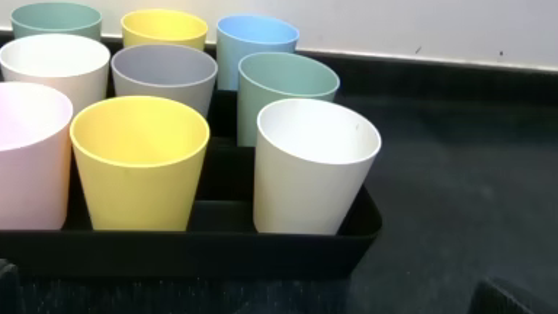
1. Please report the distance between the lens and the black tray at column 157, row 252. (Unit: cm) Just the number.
27.3
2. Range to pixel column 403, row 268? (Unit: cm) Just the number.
33.4
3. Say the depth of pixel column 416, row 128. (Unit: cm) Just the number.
53.2
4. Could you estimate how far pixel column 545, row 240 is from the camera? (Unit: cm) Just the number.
38.9
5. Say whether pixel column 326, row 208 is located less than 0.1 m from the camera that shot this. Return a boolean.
False
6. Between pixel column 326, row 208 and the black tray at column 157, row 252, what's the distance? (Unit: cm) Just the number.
10.4
